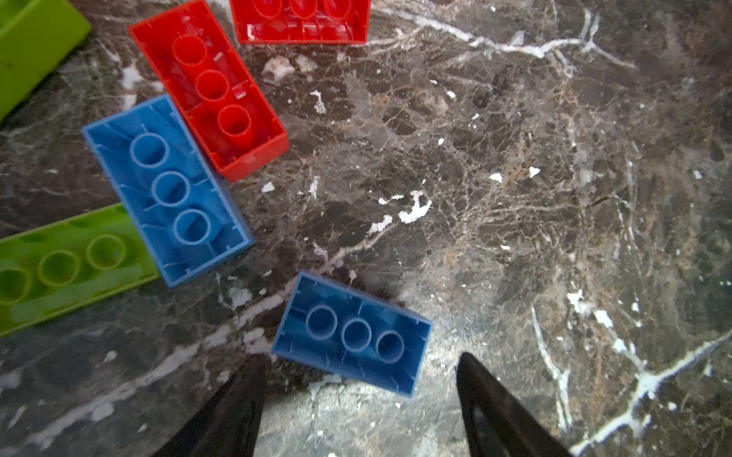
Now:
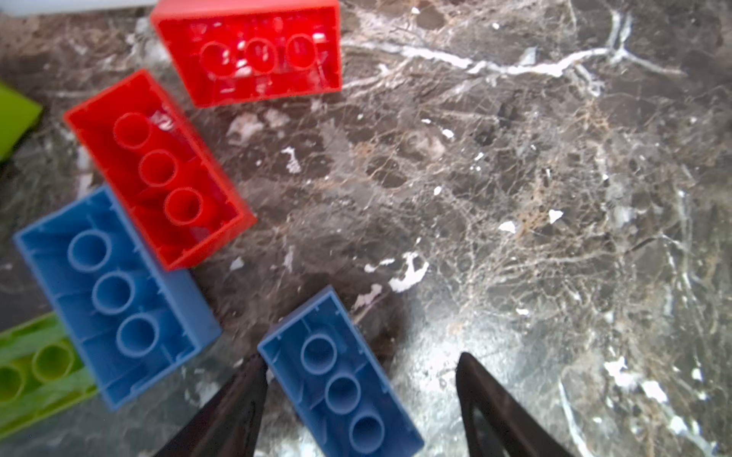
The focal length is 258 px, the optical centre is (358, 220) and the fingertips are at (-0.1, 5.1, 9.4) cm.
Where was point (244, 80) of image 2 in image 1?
[285, 23]
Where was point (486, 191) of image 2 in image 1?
[480, 146]
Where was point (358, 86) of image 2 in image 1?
[377, 45]
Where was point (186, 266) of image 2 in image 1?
[233, 175]
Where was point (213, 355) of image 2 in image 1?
[245, 265]
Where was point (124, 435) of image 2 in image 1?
[162, 330]
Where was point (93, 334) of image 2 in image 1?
[151, 223]
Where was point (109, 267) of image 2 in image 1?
[166, 167]
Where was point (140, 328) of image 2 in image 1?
[193, 222]
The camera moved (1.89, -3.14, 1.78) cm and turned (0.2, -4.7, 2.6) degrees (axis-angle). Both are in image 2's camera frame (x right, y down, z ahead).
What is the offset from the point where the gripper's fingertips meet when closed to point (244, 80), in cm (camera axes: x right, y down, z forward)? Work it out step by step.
Same point in image 1: (285, 23)
Lens distortion: small
With the camera's turn undone = (285, 23) rotated by (-0.2, 4.7, -2.6) degrees = (299, 31)
Parallax in x = 299 - 244 = 55 px
Pixels from centre = 299 - 358 = -59 px
Depth = (focal length × move right - pixels from centre × move ahead) / parallax = (258 × 1.89 - (-59) × 1.78) / 55 = (487.62 - (-105.02)) / 55 = 592.64 / 55 = 10.8 cm
Right of the camera ≈ -4.8 cm
Down from the camera ≈ -5.5 cm
Offset = (right, down, depth) - fingertips = (-4.8, -5.5, 10.8) - (-0.1, 5.1, 9.4) = (-4.7, -10.6, 1.4) cm
Between the fingers? no
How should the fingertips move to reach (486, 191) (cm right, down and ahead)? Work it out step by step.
Same point in image 1: (480, 146)
Lens distortion: small
With the camera's turn undone = (480, 146) rotated by (-0.2, 4.7, -2.6) degrees = (503, 138)
Parallax in y = 138 - 191 = -53 px
Pixels from centre = 138 - 220 = -82 px
Depth = (focal length × move down - pixels from centre × move ahead) / parallax = (258 × (-3.14) - (-82) × 1.78) / (-53) = (-810.12 - (-145.96)) / (-53) = -664.16 / (-53) = 12.5 cm
Right of the camera = (x - centre x) × depth / focal length = (486 - 358) × 12.5 / 258 = 6.2 cm
Down from the camera = (y - centre y) × depth / focal length = (191 - 220) × 12.5 / 258 = -1.4 cm
Offset = (right, down, depth) - fingertips = (6.2, -1.4, 12.5) - (-0.1, 5.1, 9.4) = (6.3, -6.5, 3.1) cm
Between the fingers? no
